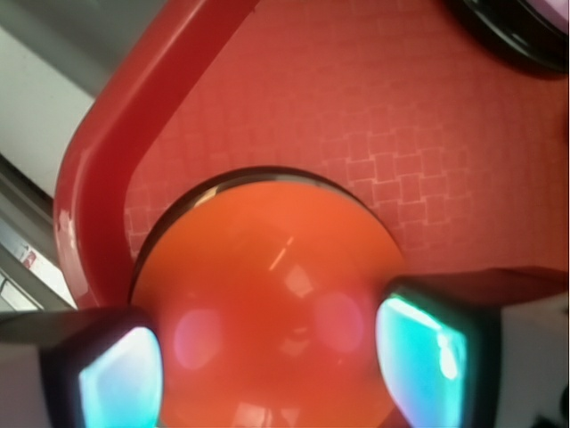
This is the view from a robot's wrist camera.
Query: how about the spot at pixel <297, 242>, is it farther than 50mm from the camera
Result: yes
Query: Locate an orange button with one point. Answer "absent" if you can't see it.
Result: <267, 267>
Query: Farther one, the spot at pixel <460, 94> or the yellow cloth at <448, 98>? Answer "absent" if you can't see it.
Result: absent
